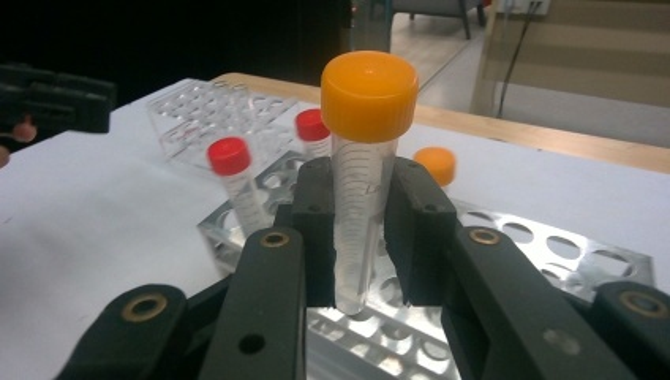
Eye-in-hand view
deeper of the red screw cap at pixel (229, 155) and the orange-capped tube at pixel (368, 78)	The red screw cap
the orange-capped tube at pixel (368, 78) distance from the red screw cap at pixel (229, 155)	0.121 meters
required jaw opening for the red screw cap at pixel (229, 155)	0.019 meters
